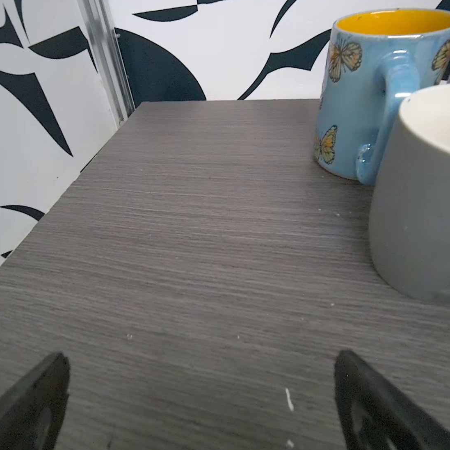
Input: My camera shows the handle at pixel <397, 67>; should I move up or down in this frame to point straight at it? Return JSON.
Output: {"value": "up"}
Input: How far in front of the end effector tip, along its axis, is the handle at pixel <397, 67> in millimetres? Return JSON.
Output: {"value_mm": 135}
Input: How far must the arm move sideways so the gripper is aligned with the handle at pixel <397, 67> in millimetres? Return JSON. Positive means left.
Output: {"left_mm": -131}
